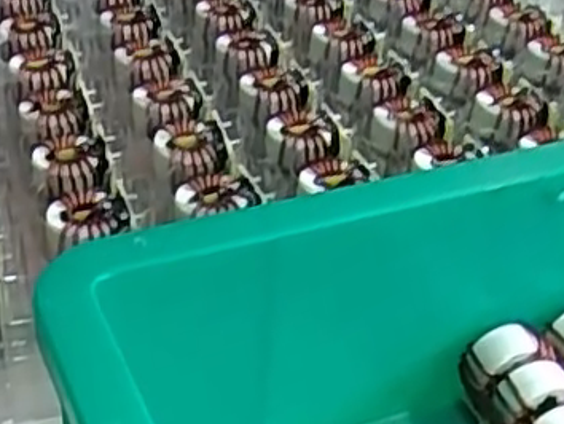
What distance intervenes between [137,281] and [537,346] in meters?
0.122

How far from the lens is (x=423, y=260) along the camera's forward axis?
0.874 ft

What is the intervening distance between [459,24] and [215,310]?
0.223m

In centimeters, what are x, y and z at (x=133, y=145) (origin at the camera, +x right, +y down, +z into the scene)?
(-4.9, -2.2, 32.4)

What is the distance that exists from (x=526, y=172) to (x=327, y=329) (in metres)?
0.067

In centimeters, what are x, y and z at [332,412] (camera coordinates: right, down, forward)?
(1.4, 5.6, 28.2)

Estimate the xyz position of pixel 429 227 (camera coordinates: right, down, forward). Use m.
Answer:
(0.038, 0.004, 0.259)

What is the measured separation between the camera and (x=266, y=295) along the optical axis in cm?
24.7

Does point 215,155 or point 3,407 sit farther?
point 215,155

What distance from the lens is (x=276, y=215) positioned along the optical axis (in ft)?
0.786

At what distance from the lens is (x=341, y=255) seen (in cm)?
25.1

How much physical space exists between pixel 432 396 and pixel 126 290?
113 millimetres

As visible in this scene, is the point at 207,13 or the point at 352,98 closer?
the point at 352,98

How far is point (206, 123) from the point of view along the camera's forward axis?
33.7cm

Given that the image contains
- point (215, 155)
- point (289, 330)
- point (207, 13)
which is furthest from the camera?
point (207, 13)

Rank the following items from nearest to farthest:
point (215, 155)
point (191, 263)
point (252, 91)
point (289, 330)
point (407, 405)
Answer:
point (191, 263) → point (289, 330) → point (407, 405) → point (215, 155) → point (252, 91)

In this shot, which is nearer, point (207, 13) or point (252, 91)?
point (252, 91)

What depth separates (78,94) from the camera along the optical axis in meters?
0.343

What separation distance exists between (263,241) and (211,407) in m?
0.054

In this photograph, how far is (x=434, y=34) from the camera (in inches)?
16.16

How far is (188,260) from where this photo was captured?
0.230 metres

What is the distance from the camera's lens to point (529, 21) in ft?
1.398

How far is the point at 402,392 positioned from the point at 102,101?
0.142m
